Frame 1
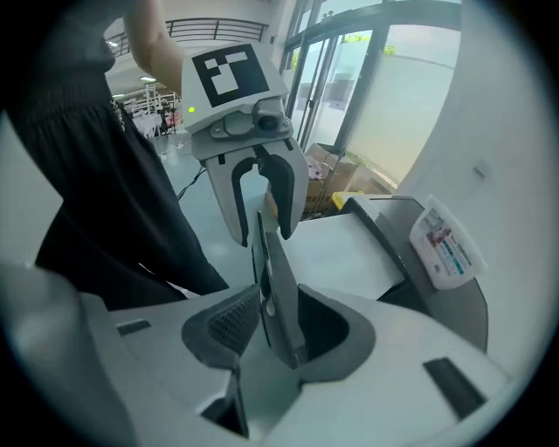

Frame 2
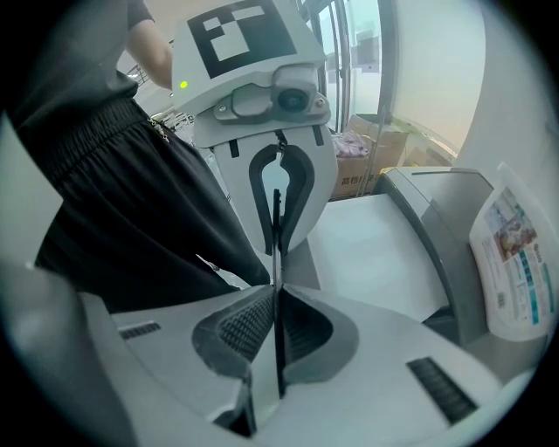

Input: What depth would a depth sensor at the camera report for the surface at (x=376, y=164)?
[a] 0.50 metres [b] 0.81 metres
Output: b
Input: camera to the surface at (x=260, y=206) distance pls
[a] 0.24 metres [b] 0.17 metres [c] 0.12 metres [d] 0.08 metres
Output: c
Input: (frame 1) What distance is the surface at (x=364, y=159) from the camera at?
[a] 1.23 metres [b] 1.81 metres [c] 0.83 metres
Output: a
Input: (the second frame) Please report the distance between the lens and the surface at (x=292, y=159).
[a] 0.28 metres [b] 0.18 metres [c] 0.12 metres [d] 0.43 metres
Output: c
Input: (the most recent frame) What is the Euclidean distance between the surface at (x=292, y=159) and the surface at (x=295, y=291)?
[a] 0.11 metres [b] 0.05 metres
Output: a
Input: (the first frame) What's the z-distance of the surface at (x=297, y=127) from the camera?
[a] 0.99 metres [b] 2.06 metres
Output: b
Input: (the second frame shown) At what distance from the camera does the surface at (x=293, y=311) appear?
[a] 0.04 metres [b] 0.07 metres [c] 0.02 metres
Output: b
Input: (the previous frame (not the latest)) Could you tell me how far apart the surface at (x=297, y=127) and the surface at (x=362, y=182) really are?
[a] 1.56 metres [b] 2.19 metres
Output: a
